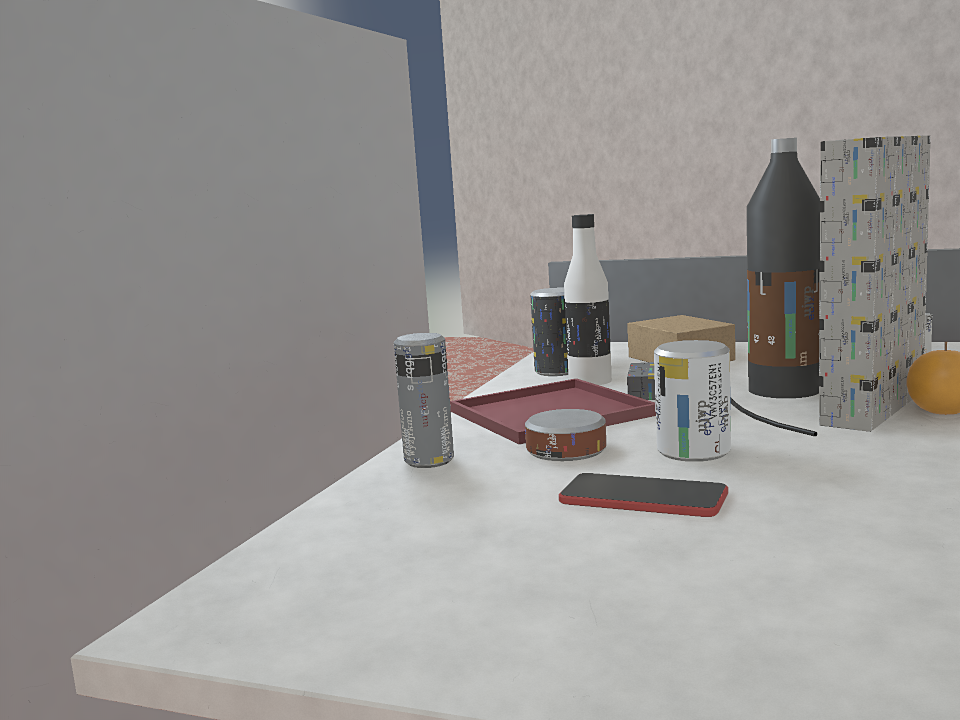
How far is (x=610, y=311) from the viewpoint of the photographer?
161.4 cm

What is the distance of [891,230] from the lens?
961 mm

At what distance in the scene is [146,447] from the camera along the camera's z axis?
0.997 metres

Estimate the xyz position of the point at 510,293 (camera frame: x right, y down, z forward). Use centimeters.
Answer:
(18.9, -41.3, 566.6)

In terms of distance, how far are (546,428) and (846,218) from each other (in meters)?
0.375

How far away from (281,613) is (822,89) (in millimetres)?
3513

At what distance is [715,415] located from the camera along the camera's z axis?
89.3 centimetres

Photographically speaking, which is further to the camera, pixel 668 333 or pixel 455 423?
pixel 668 333

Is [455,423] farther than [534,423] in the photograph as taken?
Yes

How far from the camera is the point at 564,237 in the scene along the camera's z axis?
5.115 m

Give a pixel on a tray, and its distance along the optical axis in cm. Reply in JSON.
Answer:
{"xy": [532, 400], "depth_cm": 118.1}

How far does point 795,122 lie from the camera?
12.156 ft

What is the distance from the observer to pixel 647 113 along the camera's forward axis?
4.408 meters

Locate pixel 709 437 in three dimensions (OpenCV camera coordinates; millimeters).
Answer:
(225, 76, 895)

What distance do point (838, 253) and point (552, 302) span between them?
446 millimetres

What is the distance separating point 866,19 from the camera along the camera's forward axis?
337.2cm

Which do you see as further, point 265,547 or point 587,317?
point 587,317

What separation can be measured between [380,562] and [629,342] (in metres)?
0.789
